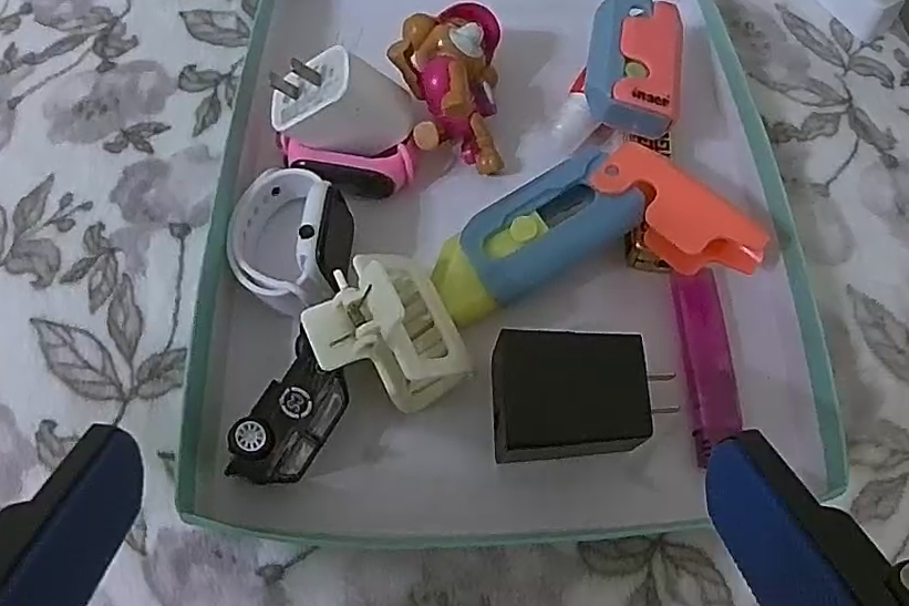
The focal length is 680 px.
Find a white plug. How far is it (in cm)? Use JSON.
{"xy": [336, 103], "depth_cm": 25.5}
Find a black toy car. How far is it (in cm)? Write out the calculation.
Location: (289, 418)
Edges: (259, 399), (321, 445)
Apparent size = √((321 − 259)² + (445 − 399)²) = 77 px
Actual size ≈ 2.5 cm
Depth = focal length × actual size / apparent size = 680 × 2.5 / 77 = 22.1 cm
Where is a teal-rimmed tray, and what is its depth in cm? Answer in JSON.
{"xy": [813, 337], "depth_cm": 22.6}
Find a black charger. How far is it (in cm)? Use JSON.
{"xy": [572, 396], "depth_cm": 21.5}
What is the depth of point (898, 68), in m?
0.336
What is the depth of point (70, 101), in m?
0.335
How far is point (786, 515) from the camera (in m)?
0.079
